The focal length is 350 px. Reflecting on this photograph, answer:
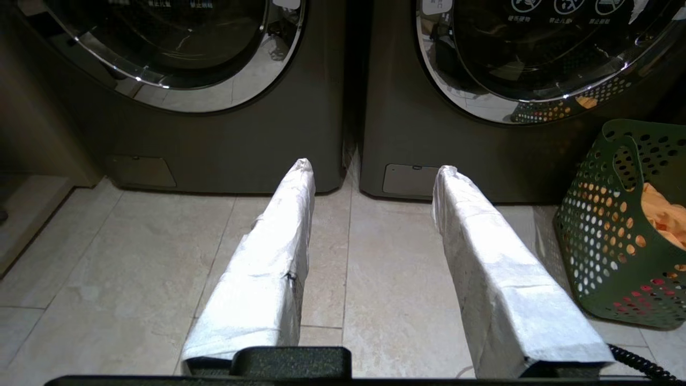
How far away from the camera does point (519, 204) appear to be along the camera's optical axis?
3.312ft

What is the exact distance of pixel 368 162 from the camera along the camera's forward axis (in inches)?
36.28

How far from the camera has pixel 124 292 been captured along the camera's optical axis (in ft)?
2.65

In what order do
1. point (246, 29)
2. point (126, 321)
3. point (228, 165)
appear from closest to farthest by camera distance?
point (246, 29) → point (126, 321) → point (228, 165)

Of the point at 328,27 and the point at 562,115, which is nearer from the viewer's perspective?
the point at 328,27

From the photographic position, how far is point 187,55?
2.279ft

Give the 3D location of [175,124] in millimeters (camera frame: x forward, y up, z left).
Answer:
(804, 166, 387)

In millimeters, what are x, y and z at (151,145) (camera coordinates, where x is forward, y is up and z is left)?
(853, 126, 469)

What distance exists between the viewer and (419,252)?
0.90 metres

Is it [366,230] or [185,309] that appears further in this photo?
[366,230]

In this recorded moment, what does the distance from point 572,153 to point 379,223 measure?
1.692ft

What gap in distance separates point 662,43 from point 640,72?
0.06 meters

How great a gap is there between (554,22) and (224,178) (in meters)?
0.82

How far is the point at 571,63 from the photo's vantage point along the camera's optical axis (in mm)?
695

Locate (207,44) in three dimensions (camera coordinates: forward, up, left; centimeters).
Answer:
(67.9, 29.6, 26.5)

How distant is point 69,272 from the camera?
0.84 m

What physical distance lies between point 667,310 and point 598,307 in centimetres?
11.1

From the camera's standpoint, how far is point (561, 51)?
2.223 ft

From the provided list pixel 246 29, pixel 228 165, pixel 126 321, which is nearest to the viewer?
pixel 246 29

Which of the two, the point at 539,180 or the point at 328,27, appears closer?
the point at 328,27

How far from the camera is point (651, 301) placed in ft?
2.19

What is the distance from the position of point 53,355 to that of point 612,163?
1221 millimetres

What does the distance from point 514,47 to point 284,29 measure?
0.44 meters
